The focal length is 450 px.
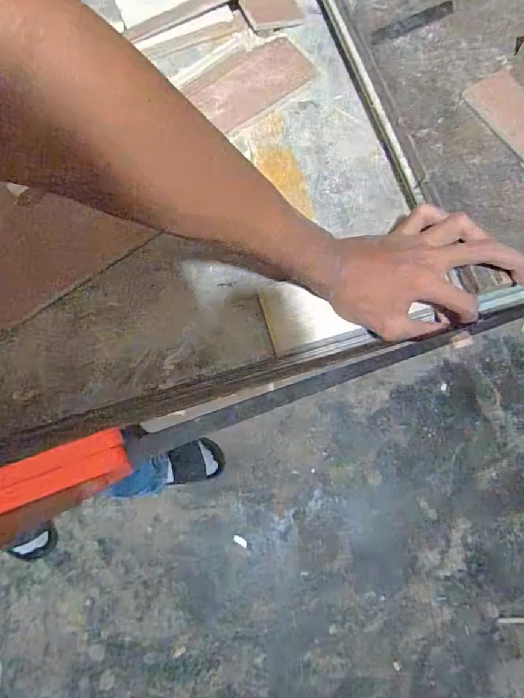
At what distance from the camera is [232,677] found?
1.076 meters

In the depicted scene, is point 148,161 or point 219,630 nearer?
point 148,161

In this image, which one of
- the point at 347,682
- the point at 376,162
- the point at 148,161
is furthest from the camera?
the point at 347,682

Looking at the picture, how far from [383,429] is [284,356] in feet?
2.727

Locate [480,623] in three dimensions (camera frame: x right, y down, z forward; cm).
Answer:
(49.6, 61.4, 107.8)

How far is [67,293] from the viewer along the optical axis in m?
0.427

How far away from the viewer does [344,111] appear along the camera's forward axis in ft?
1.504

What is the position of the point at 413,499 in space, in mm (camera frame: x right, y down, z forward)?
(366, 358, 1125)

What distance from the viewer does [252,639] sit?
1.088m

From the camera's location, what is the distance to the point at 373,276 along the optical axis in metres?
0.355

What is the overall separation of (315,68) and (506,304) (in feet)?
1.048

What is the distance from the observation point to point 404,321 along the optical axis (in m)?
0.364

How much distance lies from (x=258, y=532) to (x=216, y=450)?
8.73 inches

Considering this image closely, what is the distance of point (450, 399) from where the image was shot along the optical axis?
1173 millimetres

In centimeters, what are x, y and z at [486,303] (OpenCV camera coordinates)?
(20.1, -4.2, 39.6)

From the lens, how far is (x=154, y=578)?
112.0cm

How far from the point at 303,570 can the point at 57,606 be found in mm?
558

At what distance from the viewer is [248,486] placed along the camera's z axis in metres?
1.152

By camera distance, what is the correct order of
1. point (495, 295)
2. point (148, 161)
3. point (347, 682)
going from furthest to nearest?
point (347, 682) → point (495, 295) → point (148, 161)

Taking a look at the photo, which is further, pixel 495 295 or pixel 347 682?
pixel 347 682

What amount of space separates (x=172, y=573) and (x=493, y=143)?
1098 millimetres

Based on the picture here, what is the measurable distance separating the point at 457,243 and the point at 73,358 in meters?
0.344

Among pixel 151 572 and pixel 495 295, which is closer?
pixel 495 295
